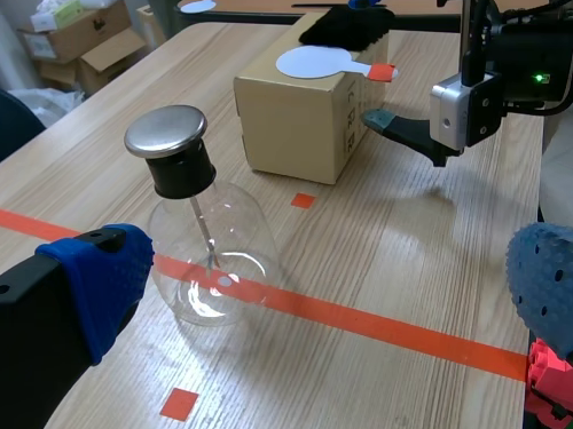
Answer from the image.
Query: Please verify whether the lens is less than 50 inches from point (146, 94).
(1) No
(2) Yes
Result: 2
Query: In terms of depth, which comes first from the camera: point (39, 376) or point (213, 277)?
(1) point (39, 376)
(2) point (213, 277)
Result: 1
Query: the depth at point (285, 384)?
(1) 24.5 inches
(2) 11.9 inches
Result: 2
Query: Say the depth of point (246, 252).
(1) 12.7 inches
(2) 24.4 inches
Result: 1
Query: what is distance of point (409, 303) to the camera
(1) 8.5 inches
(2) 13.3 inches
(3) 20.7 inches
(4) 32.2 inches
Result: 2
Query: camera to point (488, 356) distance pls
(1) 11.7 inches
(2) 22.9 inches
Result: 1
